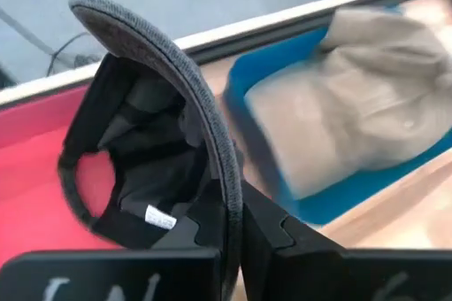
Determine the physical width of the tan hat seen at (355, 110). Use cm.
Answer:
approximately 20.3 cm
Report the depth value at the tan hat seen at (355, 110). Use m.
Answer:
approximately 0.294 m
